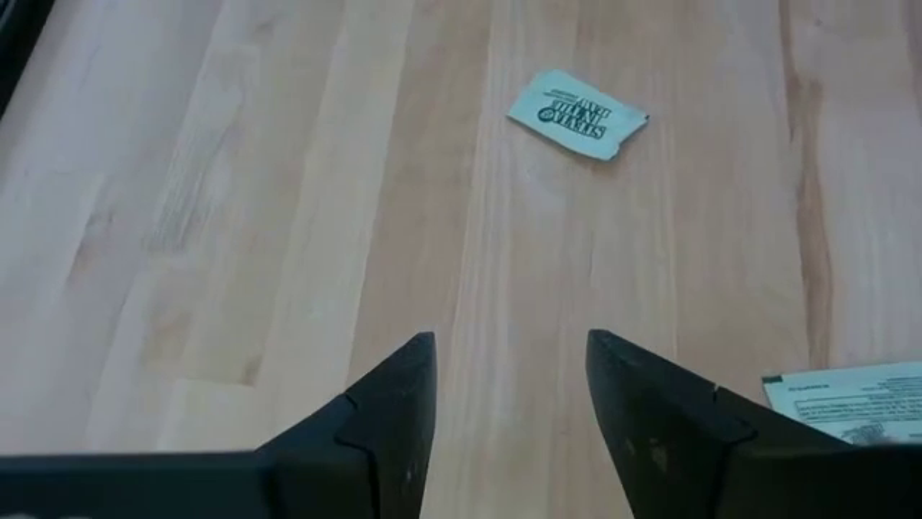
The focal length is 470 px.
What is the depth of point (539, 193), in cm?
21.9
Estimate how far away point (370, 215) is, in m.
0.24
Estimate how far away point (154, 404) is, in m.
0.23
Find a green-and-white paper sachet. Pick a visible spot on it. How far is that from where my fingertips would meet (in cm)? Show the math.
Where the fingertips would meet: at (508, 346), depth ≈ 11.0 cm
Green-and-white paper sachet: at (578, 116), depth ≈ 22.4 cm
Forward = object depth − fingertip depth = 22.4 − 11.0 = 11.4 cm
Right of the fingertips ≈ 4.5 cm
Down from the fingertips ≈ -9.1 cm
Total distance = √(forward² + right² + down²) = √(11.4² + 4.5² + (-9.1)²) = 15.3 cm
